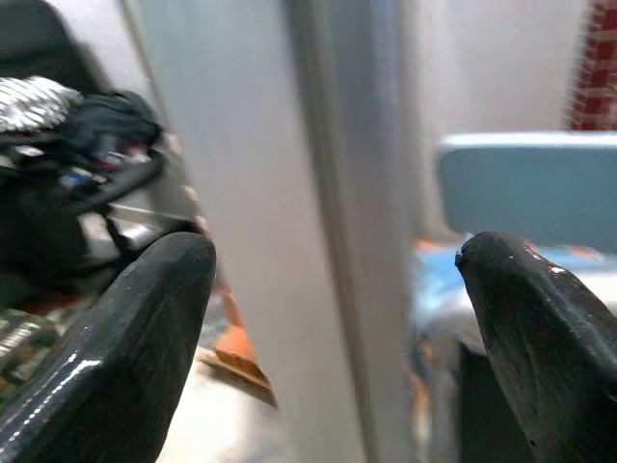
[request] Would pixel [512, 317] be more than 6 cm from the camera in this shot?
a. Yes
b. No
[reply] a
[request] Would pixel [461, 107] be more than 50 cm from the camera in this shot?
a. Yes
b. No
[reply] a
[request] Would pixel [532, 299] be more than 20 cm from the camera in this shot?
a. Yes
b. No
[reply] b
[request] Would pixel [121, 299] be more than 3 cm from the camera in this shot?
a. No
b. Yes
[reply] b
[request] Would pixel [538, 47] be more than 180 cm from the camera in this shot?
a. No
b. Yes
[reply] a
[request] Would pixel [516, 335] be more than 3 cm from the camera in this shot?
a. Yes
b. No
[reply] a
